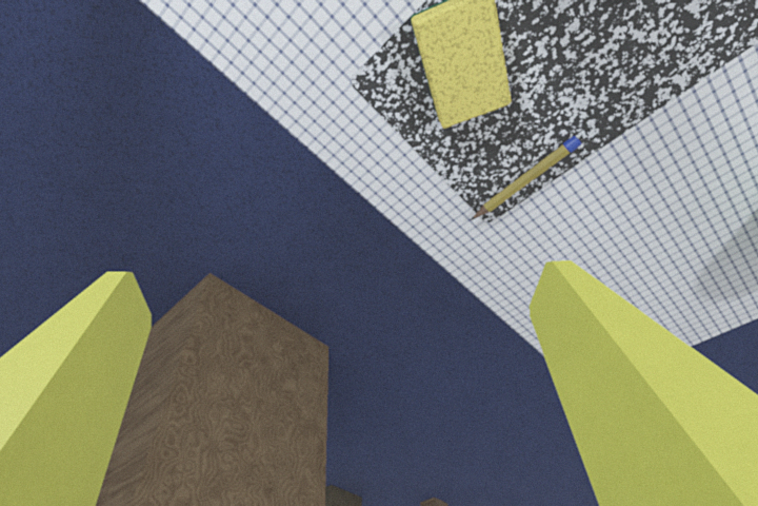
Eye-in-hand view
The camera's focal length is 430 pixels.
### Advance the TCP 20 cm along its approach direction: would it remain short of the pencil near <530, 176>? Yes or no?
yes

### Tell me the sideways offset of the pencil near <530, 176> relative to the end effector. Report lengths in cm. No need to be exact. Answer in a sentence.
The side-to-side move that centers the gripper on the pencil near <530, 176> is 19 cm right.

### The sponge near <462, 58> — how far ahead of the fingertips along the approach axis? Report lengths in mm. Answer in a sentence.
Depth-wise, along the approach, the sponge near <462, 58> lies in front of the fingers by 285 mm.

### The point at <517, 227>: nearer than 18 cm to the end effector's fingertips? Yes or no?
no

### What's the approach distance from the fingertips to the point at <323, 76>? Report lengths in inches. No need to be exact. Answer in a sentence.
Along the tool axis, the point at <323, 76> sits beyond the tool tip by 12 in.

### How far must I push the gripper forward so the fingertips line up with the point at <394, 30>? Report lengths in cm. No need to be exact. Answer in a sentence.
Measured along the approach axis, the fingertips are short of the point at <394, 30> by 31 cm.

